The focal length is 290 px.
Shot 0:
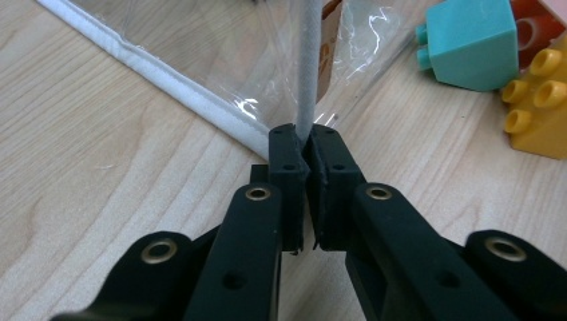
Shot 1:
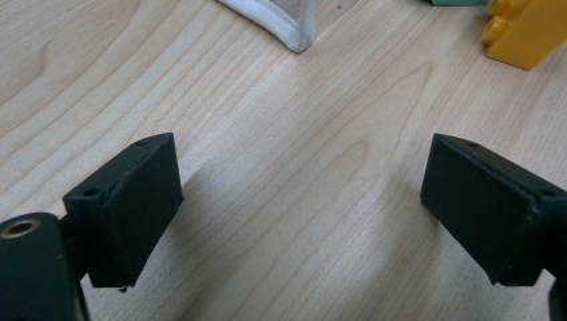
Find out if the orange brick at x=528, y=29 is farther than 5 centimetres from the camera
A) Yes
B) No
A
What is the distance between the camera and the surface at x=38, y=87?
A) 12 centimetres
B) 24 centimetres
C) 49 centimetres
A
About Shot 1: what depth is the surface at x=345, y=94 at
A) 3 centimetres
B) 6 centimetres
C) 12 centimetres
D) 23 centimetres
C
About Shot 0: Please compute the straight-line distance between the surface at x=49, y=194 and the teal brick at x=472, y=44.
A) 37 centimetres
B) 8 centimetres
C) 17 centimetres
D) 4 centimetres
C
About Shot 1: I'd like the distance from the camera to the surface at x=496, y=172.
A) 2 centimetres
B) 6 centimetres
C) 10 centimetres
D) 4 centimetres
B
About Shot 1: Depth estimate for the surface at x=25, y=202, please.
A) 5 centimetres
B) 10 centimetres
B
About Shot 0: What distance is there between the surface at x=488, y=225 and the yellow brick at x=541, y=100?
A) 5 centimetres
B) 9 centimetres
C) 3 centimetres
A
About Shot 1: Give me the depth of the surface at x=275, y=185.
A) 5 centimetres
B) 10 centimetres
B
